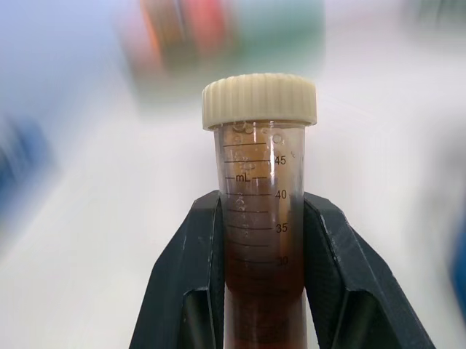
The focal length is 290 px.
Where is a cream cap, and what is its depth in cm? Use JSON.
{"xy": [253, 96], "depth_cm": 7.3}
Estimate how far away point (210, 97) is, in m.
0.079
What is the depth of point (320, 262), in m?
0.069
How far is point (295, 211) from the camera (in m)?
0.079
